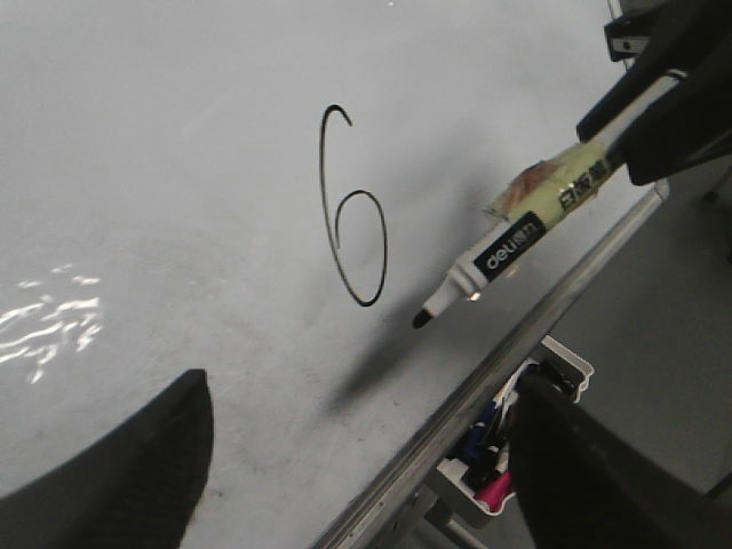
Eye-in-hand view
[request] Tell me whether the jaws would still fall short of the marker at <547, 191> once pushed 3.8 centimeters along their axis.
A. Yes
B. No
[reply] A.
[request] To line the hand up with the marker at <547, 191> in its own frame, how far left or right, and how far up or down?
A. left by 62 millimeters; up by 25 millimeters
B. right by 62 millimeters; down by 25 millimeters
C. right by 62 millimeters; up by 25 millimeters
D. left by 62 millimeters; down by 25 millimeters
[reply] C.
